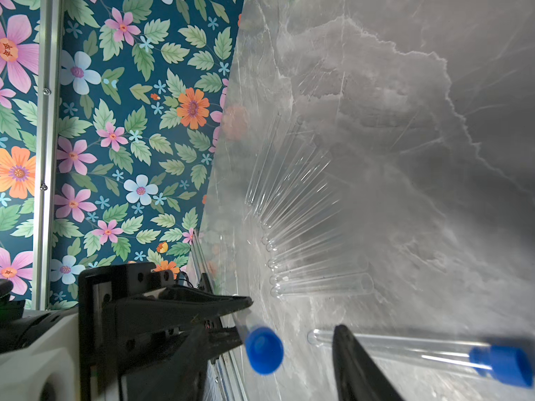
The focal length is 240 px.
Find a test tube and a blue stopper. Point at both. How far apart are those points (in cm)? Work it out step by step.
Test tube: pixel (475, 359), depth ~ 12.2 cm
Blue stopper: pixel (507, 360), depth ~ 10.9 cm
Offset across the image ~ 0.8 cm
Depth offset = 12.2 - 10.9 = 1.3 cm
Distance = sqrt(offset across the image**2 + depth offset**2) = sqrt(0.8**2 + 1.3**2) = 1.5 cm
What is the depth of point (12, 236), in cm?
61.5
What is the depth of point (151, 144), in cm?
66.5
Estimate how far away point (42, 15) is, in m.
0.500
